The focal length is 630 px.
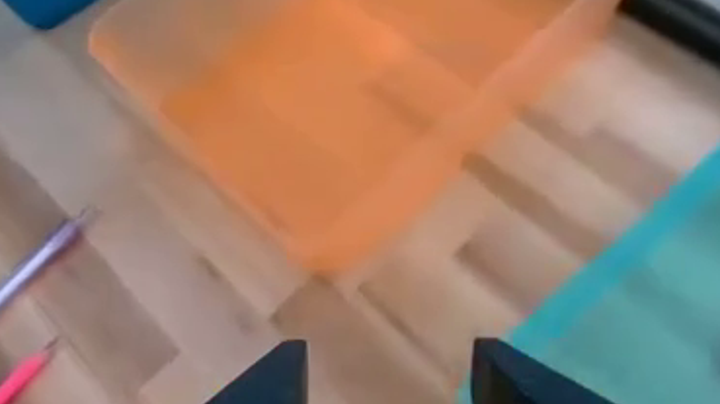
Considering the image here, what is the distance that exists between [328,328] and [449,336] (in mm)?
61

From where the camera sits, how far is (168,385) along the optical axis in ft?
1.026

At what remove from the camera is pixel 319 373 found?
309 mm

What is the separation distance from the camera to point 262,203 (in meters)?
0.359

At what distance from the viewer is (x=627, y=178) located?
1.124 ft

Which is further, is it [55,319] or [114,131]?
[114,131]

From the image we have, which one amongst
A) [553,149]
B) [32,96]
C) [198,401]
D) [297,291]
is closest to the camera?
[198,401]

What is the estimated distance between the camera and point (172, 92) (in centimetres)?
40.4

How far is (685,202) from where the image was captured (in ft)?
1.086

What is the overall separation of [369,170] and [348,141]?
0.95 inches

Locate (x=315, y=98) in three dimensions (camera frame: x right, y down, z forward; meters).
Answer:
(-0.028, -0.062, 0.389)

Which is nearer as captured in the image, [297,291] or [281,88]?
[297,291]

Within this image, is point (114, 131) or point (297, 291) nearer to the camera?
point (297, 291)

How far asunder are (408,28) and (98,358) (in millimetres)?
267

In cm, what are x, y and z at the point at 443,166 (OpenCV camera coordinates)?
(4.3, -1.8, 33.2)

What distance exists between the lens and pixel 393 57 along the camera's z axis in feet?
1.303

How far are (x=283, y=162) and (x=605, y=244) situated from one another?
0.593 feet

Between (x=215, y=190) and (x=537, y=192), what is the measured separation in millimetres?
180

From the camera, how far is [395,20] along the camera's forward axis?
16.18 inches

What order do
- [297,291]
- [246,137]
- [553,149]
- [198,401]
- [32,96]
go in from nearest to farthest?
[198,401] < [297,291] < [553,149] < [246,137] < [32,96]

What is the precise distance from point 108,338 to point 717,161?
0.323m

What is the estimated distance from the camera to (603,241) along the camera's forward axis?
32.8 cm

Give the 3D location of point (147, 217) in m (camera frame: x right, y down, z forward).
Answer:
(-0.123, 0.009, 0.362)
